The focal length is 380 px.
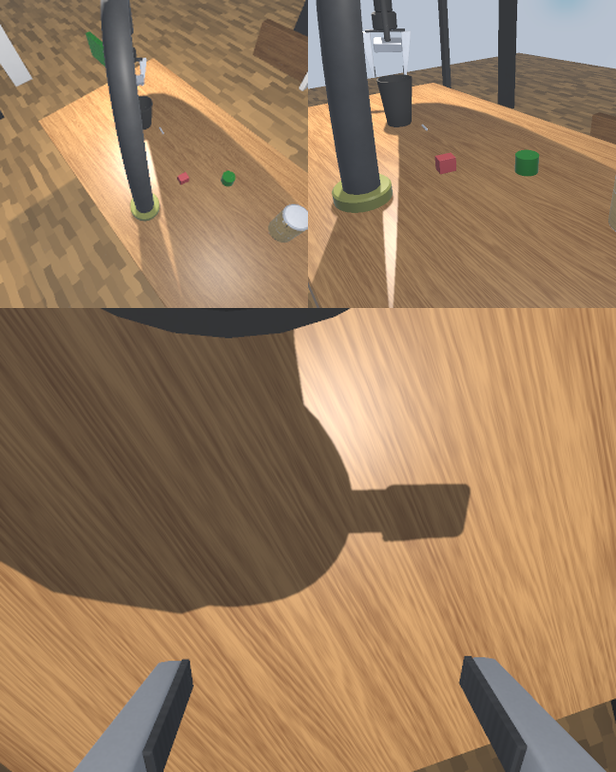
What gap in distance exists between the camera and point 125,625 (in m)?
0.196

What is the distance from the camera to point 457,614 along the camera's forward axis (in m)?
0.201

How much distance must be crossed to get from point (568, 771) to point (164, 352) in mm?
171

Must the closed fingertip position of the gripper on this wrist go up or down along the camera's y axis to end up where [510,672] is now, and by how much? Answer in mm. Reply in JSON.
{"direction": "down", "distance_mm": 42}

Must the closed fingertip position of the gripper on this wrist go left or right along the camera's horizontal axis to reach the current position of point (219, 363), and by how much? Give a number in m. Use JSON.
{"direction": "left", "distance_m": 0.040}

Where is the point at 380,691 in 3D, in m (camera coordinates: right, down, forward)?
(0.042, 0.088, 0.222)

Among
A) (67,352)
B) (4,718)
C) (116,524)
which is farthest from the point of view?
(4,718)

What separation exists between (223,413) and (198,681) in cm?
14.6

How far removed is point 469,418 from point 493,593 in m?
0.091

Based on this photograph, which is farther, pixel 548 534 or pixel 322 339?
pixel 548 534

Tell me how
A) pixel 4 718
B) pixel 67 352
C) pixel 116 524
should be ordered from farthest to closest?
pixel 4 718 > pixel 116 524 > pixel 67 352

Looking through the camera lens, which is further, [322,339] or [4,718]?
[4,718]

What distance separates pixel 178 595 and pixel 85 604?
0.153 feet

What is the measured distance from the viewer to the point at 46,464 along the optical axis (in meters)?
0.161

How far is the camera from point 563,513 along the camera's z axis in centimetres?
18.0

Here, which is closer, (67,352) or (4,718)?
(67,352)

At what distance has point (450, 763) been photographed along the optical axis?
1545 mm

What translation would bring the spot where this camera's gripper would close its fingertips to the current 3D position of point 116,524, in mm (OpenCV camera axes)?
(-93, -41, 74)

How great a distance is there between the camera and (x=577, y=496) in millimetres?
177

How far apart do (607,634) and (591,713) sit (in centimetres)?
167.1

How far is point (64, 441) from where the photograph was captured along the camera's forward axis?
0.517ft

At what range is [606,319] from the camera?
0.484ft

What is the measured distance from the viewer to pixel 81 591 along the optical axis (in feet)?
0.612

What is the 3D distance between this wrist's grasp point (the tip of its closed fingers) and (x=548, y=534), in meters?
0.145

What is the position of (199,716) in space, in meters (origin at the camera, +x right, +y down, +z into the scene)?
(-0.064, 0.104, 0.224)

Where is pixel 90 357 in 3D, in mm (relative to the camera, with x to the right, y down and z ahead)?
(-83, -70, 145)

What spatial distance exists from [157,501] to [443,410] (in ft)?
0.427
